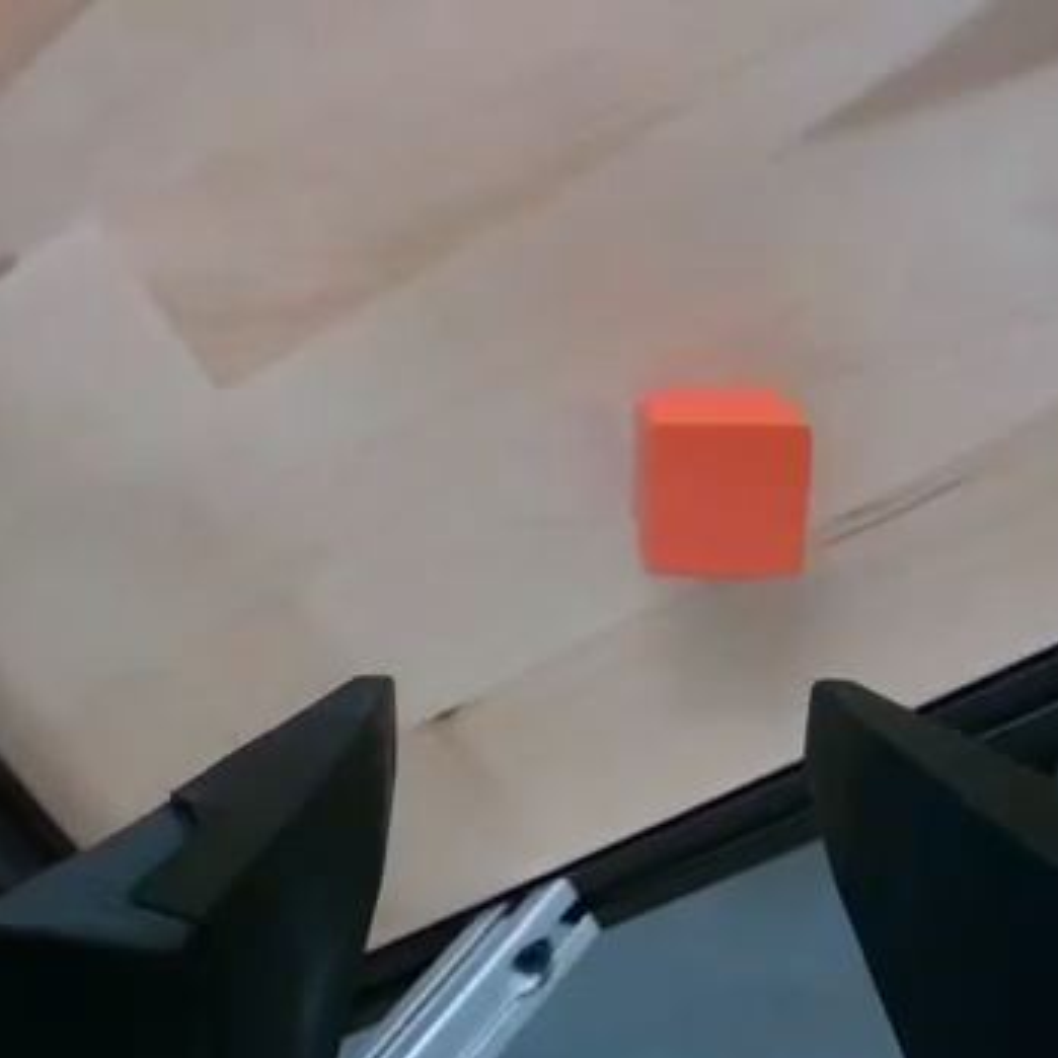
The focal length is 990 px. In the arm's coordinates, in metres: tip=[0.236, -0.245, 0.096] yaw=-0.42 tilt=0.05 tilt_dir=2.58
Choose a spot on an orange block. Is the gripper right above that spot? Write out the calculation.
Orange block: pixel (722, 439)
Where the gripper would land: (604, 475)
Offset right in the image ≈ 0.021 m
Offset up in the image ≈ 0.015 m
Image right, in the arm's axes = (cos(yaw), sin(yaw)) = (cos(-0.42), sin(-0.42)) = (0.913, -0.408)
Image up, in the arm's axes = (-sin(yaw), cos(yaw)) = (0.408, 0.913)
Move = offset right × image right + offset up × image up = 0.021 × (0.913, -0.408) + 0.015 × (0.408, 0.913) = (0.025, 0.005) m
New position = tip + move = (0.236, -0.245) + (0.025, 0.005) = (0.261, -0.240) m
Length of the move = √(0.025² + 0.005²) = 0.025 m
Lined up (within 0.02 m)? 0.025 ≥ 0.02, so no
